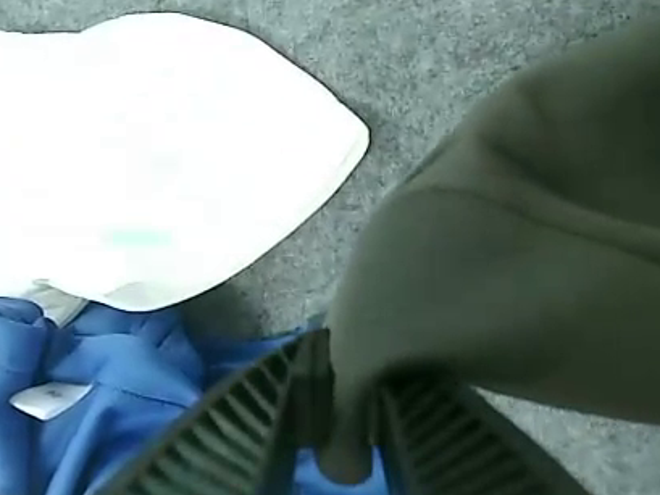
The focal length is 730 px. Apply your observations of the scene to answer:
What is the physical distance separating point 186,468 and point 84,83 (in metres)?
0.177

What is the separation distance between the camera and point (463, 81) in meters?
0.222

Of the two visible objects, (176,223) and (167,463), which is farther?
(176,223)

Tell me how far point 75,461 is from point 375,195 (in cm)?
11.4

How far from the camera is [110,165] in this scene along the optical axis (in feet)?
0.789

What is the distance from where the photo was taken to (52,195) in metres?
0.244

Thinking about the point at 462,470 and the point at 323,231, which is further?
the point at 323,231

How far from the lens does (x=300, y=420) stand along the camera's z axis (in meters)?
0.119

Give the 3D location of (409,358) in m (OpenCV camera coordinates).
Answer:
(0.014, 0.019, 0.126)

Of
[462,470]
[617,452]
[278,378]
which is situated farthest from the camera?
[617,452]

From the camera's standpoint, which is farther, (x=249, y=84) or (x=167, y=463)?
(x=249, y=84)

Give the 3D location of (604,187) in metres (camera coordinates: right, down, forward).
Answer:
(0.068, -0.015, 0.176)

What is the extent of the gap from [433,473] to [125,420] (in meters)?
0.135

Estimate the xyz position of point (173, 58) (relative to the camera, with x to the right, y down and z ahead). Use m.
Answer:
(-0.050, -0.061, 0.239)

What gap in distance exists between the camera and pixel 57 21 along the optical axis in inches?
10.67

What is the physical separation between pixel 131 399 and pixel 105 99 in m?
0.096

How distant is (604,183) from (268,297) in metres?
0.114

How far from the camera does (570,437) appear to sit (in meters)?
0.209

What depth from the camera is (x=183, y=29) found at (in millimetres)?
242

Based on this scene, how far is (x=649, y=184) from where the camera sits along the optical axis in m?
0.177

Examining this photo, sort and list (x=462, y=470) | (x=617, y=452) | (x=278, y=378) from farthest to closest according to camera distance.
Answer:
(x=617, y=452), (x=278, y=378), (x=462, y=470)

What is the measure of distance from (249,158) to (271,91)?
0.076 ft

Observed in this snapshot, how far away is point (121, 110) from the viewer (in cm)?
23.7
